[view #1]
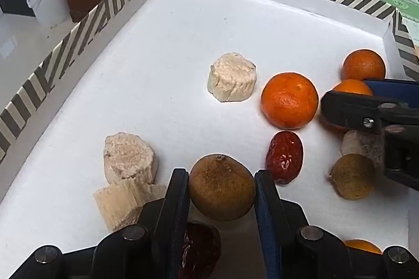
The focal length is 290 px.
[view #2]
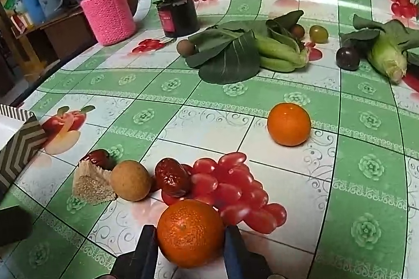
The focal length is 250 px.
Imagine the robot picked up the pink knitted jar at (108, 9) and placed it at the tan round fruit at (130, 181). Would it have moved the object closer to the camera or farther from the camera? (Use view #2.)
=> Closer
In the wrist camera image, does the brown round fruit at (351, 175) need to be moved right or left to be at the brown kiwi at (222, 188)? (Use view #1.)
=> Left
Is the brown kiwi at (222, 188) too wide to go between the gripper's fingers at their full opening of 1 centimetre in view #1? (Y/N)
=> Y
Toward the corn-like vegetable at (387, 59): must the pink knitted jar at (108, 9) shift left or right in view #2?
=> Right
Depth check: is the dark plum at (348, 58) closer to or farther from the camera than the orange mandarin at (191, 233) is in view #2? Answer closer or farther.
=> Farther
